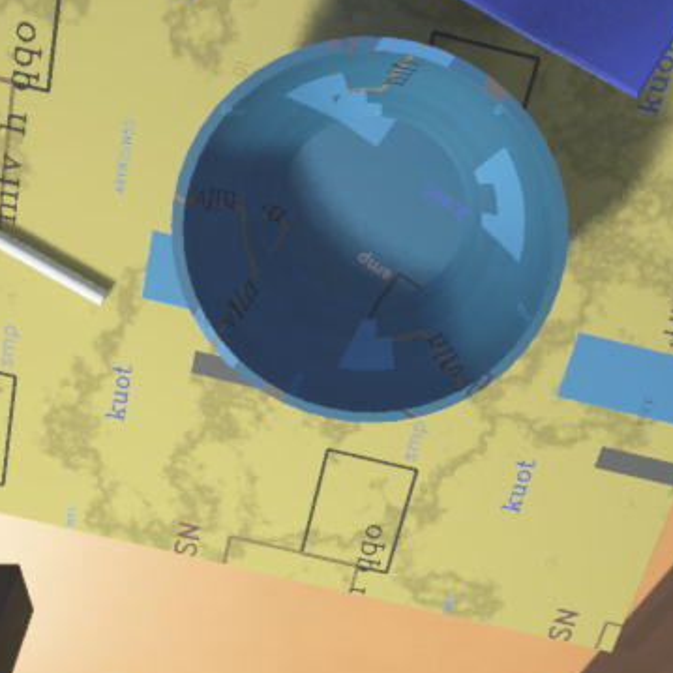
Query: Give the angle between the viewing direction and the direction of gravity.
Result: 21 degrees
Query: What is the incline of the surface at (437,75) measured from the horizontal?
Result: 66 degrees
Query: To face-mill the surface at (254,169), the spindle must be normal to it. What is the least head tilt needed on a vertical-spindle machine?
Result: 54 degrees
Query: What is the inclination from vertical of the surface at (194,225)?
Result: 18 degrees
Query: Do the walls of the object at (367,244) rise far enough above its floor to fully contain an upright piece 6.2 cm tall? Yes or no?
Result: No
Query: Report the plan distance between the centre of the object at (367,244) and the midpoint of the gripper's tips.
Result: 1.3 cm
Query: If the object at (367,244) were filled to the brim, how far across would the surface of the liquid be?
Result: 10.9 cm
